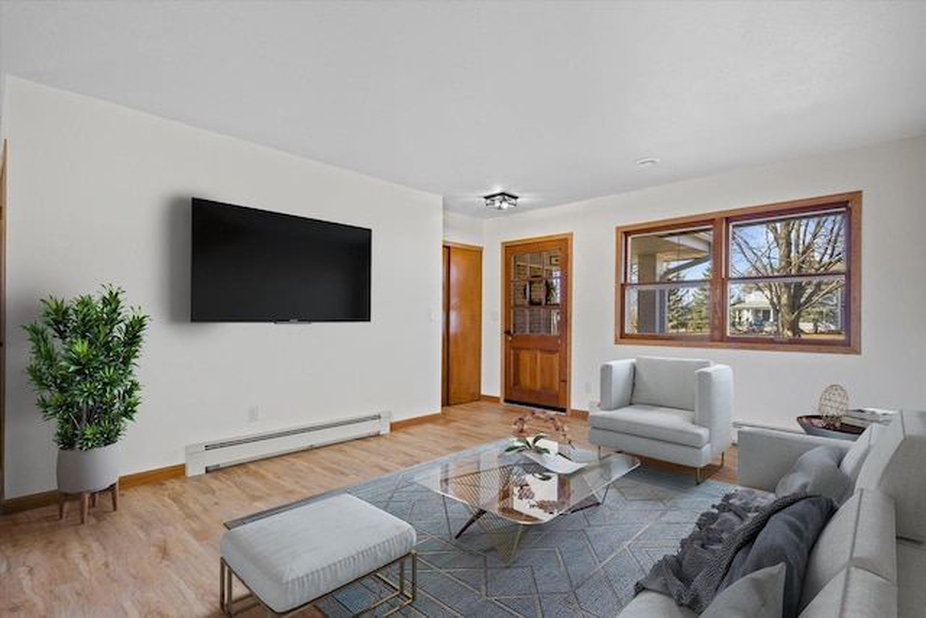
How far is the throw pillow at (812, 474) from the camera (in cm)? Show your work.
Endpoints: (775, 486), (850, 486)
Real span ≈ 27.7 cm
Span in the image = 850 - 775 = 75 px
Focal length ≈ 460 px
Depth = focal length × real span / span in the image = 460 × 27.7 / 75 = 169.9 cm
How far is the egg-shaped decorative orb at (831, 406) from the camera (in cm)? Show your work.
Endpoints: (833, 383), (833, 429)
Real span ≈ 29.7 cm
Span in the image = 429 - 383 = 46 px
Depth = focal length × real span / span in the image = 460 × 29.7 / 46 = 297.0 cm
